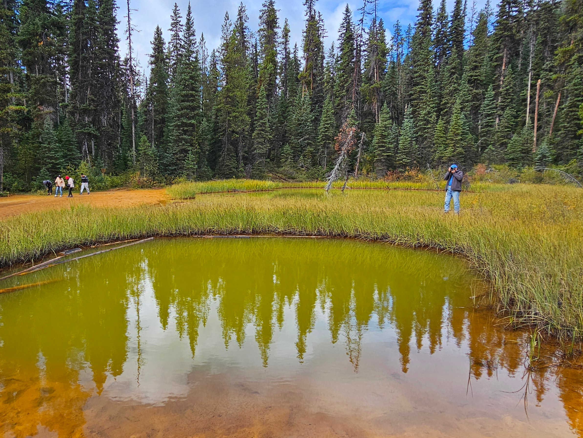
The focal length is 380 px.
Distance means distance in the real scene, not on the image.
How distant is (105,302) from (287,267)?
13.9 feet

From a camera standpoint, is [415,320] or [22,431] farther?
[415,320]

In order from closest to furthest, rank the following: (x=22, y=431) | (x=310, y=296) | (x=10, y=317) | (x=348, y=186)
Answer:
(x=22, y=431), (x=10, y=317), (x=310, y=296), (x=348, y=186)

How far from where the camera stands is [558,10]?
49181 millimetres

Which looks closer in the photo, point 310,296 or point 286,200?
point 310,296

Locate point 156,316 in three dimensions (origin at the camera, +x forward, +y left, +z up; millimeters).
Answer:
(5822, 2215, -1592)

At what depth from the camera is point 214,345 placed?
496 centimetres

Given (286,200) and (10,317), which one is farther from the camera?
(286,200)

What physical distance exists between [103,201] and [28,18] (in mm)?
17027

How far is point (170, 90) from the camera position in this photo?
45.7 m

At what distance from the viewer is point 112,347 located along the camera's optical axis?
182 inches

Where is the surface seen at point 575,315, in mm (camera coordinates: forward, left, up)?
(5602, -3575, -1257)

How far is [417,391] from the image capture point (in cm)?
410

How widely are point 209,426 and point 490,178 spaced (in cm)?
3167

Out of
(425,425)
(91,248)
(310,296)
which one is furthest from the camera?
(91,248)

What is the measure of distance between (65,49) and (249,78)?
2447cm

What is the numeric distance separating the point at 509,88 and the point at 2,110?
48.2 m

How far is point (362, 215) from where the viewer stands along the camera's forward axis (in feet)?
41.4

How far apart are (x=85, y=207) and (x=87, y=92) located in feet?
78.7

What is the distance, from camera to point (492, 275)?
7.62m

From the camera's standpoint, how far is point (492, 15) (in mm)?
61129

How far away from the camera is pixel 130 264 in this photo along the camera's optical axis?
8.79m

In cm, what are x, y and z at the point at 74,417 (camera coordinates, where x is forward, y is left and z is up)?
(308, 196, -179)
